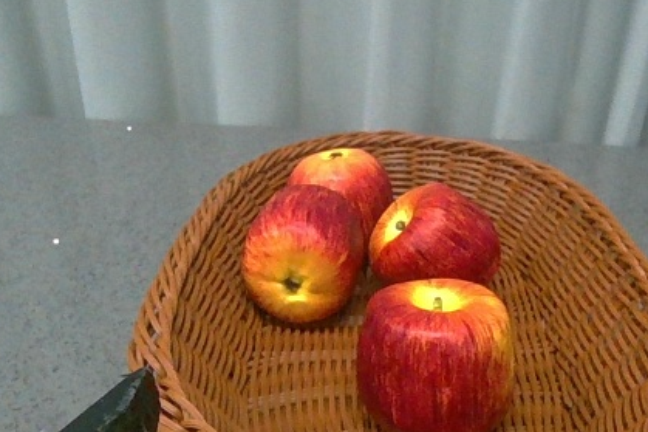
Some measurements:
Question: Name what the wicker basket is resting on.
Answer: A grey speckled surface

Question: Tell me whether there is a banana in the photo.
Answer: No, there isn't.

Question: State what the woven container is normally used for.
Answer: Holding or carrying things

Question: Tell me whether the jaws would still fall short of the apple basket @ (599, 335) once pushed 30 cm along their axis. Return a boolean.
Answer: False

